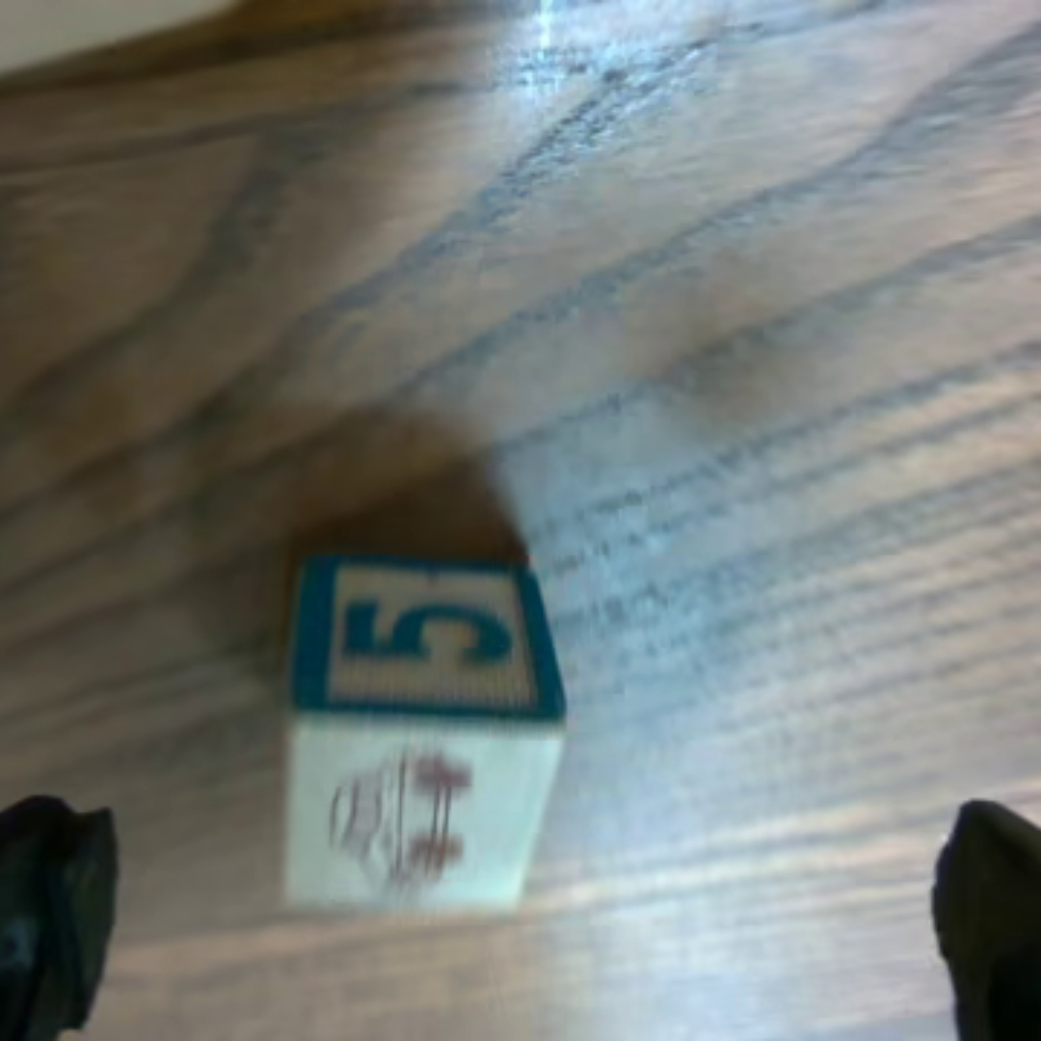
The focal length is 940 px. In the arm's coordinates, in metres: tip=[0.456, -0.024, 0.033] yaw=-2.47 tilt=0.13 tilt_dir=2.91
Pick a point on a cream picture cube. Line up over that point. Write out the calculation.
Cream picture cube: at (423, 741)
Spot straight below the gripper: (474, 796)
Offset right in the picture ~ -0.006 m
Offset up in the picture ~ 0.009 m
Picture right, in the arm's axes = (cos(yaw), sin(yaw)) = (cos(-2.47), sin(-2.47)) = (-0.783, -0.622)
Picture up, in the arm's axes = (-sin(yaw), cos(yaw)) = (0.622, -0.783)
Move = offset right * picture right + offset up * picture up = -0.006 * (-0.783, -0.622) + 0.009 * (0.622, -0.783) = (0.010, -0.003) m
New position = tip + move = (0.456, -0.024) + (0.010, -0.003) = (0.466, -0.027) m
Distance to move = sqrt(0.010**2 + (-0.003)**2) = 0.010 m
Lined up to begin with (within 0.02 m)? 0.010 < 0.02, so yes
